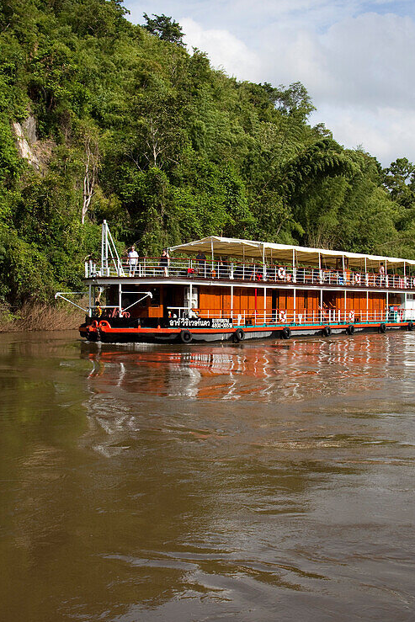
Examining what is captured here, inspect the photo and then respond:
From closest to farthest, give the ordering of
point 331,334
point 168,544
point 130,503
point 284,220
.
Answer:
1. point 168,544
2. point 130,503
3. point 331,334
4. point 284,220

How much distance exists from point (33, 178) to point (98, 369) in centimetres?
2412

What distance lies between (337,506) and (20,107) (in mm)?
40378

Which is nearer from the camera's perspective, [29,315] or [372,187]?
[29,315]

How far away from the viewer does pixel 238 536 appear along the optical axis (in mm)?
5943

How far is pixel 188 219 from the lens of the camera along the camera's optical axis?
48.9 meters

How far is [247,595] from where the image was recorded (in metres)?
4.81

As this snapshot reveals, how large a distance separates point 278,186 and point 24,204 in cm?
2583

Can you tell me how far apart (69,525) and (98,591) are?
4.78ft

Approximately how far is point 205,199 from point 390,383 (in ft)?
120

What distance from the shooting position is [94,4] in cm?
6414

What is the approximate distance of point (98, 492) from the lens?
726 centimetres

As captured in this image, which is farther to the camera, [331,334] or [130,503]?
[331,334]

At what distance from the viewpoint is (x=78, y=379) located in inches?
684

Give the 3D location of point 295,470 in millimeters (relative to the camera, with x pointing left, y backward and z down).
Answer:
(-1088, -8119, 1981)

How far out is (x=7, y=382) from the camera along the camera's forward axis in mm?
16664

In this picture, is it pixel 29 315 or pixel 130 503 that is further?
pixel 29 315

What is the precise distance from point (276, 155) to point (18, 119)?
2517cm

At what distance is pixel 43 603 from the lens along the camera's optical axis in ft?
15.5

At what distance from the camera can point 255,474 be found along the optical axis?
26.3 ft

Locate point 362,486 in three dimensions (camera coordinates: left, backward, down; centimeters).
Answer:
(-176, -741, 199)

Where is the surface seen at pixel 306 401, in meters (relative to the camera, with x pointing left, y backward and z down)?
(-2.06, -13.54, 1.86)

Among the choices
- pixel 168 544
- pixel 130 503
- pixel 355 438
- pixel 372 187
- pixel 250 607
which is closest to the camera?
pixel 250 607
